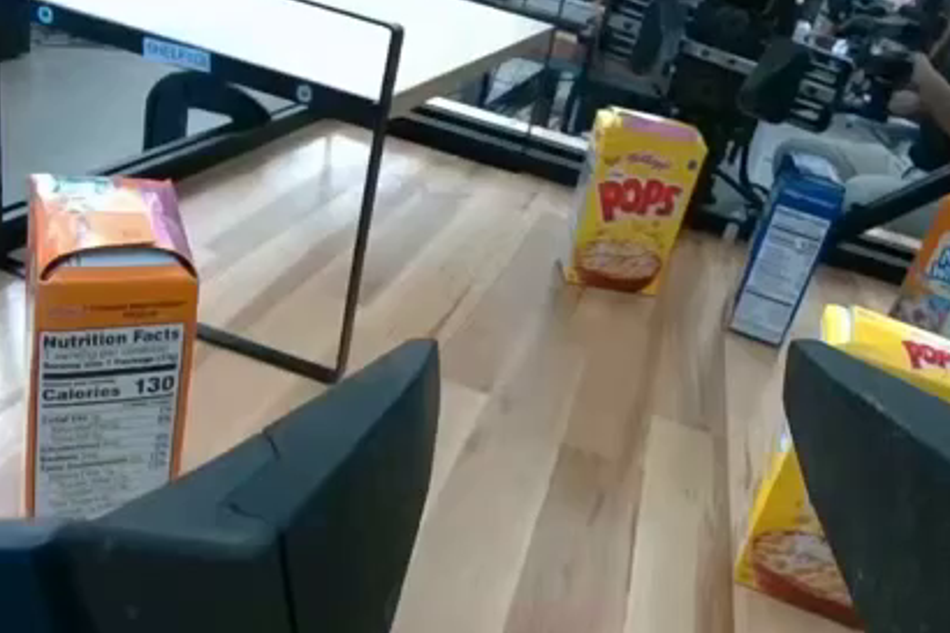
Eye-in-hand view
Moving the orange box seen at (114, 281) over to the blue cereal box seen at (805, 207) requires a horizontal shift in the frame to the right.
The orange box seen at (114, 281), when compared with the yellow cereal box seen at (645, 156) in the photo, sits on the left.
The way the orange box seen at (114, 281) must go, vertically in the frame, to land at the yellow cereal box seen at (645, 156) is up.
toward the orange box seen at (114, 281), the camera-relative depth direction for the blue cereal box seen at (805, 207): closer
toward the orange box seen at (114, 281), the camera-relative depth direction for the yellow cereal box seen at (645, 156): closer
